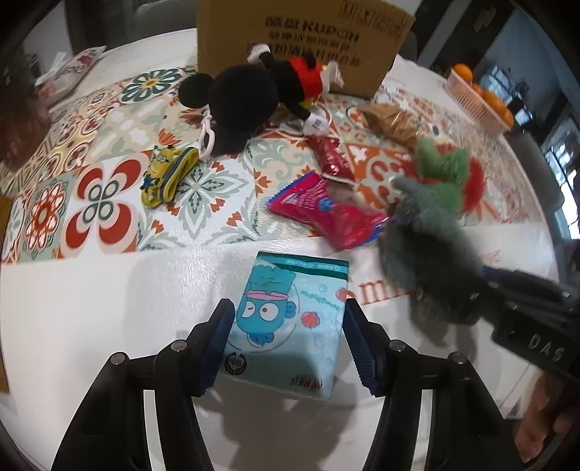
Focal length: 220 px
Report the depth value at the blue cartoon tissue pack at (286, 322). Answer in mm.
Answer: 97
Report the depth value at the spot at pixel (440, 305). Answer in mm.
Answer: 112
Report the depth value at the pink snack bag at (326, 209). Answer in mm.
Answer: 142
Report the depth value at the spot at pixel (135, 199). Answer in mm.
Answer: 146
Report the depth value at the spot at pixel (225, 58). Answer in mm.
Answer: 167
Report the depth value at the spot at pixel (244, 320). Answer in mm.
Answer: 98
